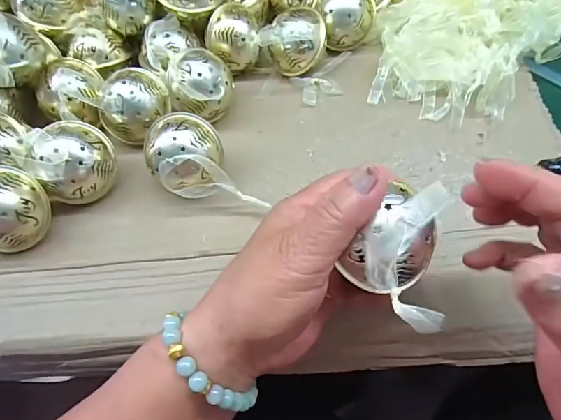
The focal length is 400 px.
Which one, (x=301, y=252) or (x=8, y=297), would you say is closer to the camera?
(x=301, y=252)

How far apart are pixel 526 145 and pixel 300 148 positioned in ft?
0.624

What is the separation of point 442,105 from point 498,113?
4.6 cm

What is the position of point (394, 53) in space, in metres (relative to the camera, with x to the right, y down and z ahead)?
(0.102, -0.140, 0.362)

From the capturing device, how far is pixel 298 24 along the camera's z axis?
14.17 inches

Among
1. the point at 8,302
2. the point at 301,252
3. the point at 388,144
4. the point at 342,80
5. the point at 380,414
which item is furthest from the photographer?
the point at 380,414

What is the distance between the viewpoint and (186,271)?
0.980 feet

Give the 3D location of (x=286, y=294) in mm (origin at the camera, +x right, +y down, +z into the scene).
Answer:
(3, 38, 181)

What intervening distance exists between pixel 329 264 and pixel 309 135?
0.633 ft

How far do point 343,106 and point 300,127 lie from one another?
44 mm

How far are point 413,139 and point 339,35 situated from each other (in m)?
0.130

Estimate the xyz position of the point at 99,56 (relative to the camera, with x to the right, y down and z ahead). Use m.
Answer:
(-0.163, -0.138, 0.371)

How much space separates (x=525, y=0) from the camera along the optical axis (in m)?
0.377

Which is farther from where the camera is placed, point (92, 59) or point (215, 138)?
point (92, 59)

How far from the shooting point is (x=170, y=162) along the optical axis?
0.293 metres

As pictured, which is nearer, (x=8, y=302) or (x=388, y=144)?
(x=8, y=302)

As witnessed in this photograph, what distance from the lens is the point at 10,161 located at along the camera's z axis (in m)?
0.306

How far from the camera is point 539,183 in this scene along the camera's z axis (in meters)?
0.168

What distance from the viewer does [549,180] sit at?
0.543 feet

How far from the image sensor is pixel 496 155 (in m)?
0.336

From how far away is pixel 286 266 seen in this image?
0.600 ft

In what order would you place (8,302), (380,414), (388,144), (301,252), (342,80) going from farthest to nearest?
(380,414) → (342,80) → (388,144) → (8,302) → (301,252)

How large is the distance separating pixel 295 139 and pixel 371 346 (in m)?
0.181
